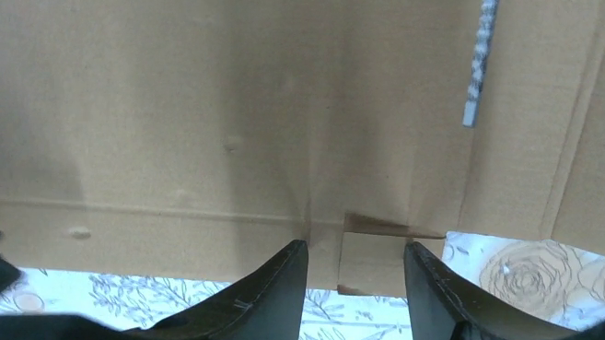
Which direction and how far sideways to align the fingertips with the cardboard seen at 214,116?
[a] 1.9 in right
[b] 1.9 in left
b
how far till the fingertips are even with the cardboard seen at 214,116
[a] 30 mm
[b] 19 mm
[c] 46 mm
a
